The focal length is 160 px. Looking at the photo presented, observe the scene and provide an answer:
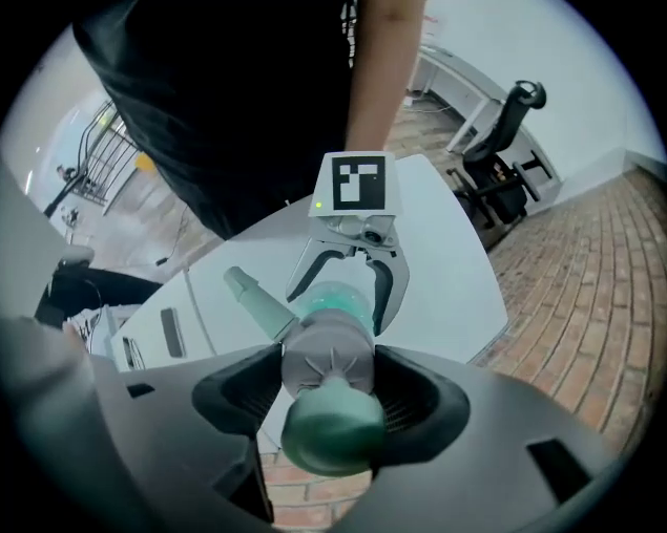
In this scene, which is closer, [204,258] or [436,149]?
[204,258]

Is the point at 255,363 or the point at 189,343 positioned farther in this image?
the point at 189,343

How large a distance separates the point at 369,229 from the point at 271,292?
11.31 inches

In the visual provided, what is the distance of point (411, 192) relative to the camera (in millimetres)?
389

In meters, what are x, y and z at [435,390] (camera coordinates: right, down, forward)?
(0.045, 0.053, 0.051)

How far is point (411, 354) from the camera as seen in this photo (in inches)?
3.39

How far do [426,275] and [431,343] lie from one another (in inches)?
6.66

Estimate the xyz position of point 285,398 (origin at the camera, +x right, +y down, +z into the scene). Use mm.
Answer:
(-120, 332, 318)

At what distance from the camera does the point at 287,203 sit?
378mm

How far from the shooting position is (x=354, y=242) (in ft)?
0.59

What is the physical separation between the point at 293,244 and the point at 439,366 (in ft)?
1.16

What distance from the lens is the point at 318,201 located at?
0.15 metres

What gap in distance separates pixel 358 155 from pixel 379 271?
0.14 metres

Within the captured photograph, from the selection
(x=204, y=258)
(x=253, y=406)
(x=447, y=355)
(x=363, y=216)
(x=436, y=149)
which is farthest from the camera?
(x=436, y=149)

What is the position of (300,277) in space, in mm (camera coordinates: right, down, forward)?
(-40, 13, 189)

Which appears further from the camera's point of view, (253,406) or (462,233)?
(462,233)

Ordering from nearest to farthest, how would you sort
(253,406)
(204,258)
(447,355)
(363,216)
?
(253,406) → (363,216) → (447,355) → (204,258)

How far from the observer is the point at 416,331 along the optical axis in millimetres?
338

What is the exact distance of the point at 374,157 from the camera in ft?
0.43

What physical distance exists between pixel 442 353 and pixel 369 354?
371 millimetres

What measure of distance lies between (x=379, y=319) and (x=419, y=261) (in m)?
0.25

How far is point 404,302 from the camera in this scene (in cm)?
34.9

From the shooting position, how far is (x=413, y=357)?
8.1cm
